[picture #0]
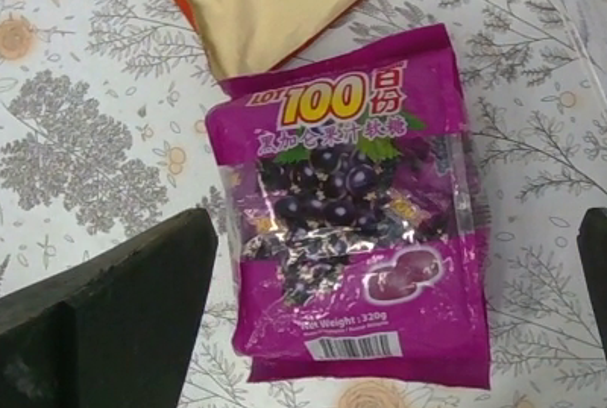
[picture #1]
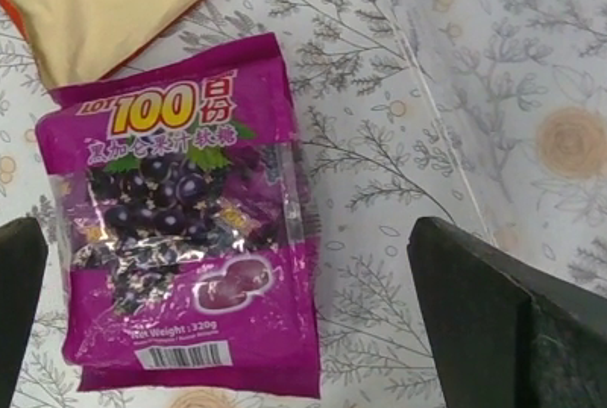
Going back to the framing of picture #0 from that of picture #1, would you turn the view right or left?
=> left
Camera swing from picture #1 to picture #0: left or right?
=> left
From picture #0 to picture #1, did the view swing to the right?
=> yes
